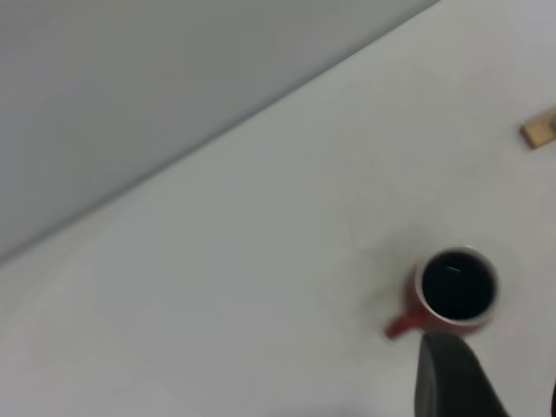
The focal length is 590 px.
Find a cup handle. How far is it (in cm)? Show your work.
Location: (408, 320)
Endpoints: (385, 332), (423, 314)
Size in pixels = √((423 - 385)² + (332 - 314)²) = 42 px
True size ≈ 4.3 cm
Depth = focal length · true size / size in pixels = 590 · 4.3 / 42 = 60.4 cm
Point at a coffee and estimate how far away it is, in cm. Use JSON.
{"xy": [458, 280], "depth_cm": 62.0}
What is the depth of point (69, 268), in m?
0.731
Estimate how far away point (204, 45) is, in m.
0.613
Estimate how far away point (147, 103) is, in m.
0.644
